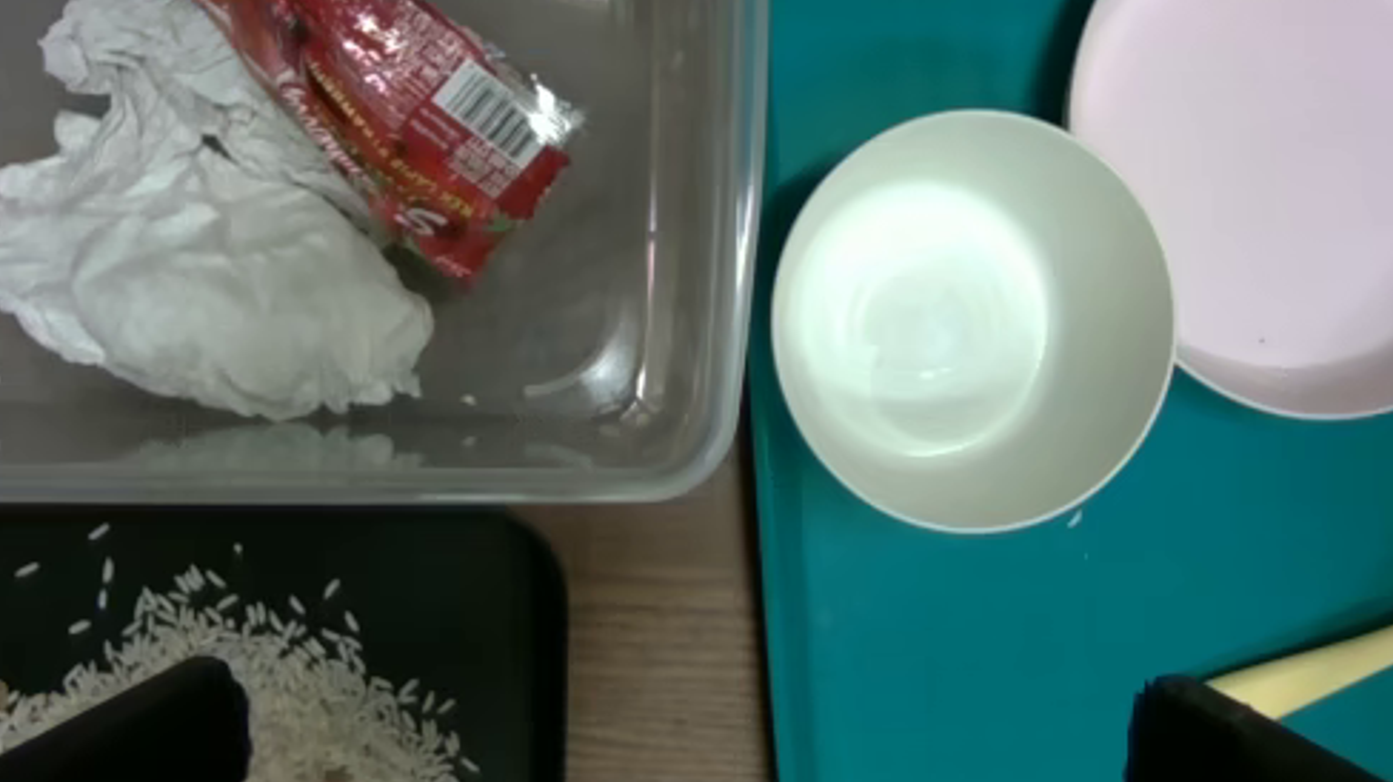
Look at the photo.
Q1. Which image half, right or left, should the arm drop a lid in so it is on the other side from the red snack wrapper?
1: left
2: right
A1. 2

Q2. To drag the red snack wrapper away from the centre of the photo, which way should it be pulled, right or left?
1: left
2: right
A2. 1

